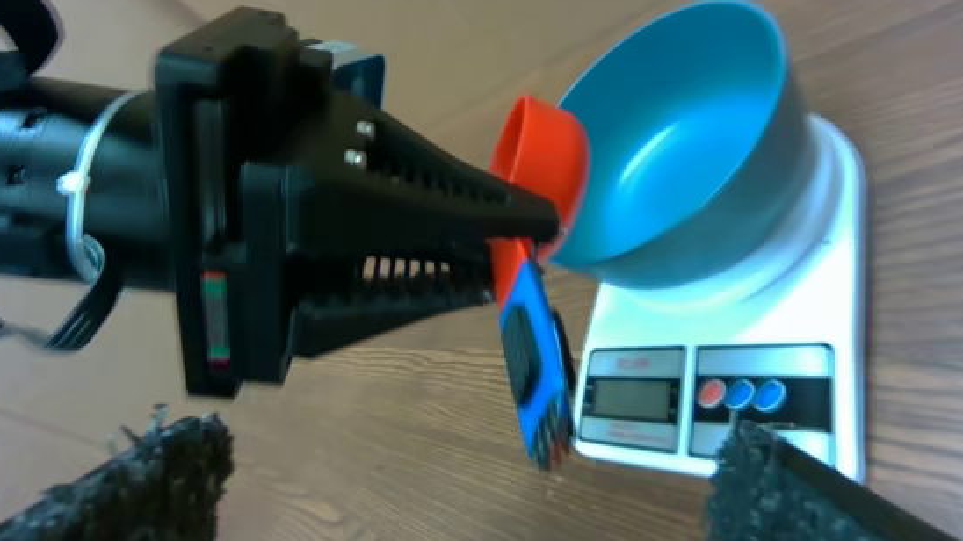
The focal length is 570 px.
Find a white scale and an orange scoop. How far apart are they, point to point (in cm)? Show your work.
White scale: pixel (738, 341), depth ≈ 28.2 cm
Orange scoop: pixel (540, 160), depth ≈ 18.5 cm
Difference across the image ≈ 13.3 cm
Depth difference = 28.2 - 18.5 = 9.7 cm
Total distance = √(difference across the image² + depth difference²) = √(13.3² + 9.7²) = 16.5 cm
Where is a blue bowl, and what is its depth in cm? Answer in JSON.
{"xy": [684, 102], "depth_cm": 35.9}
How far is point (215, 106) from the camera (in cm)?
12.2
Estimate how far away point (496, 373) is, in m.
0.450
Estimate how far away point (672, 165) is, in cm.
35.7
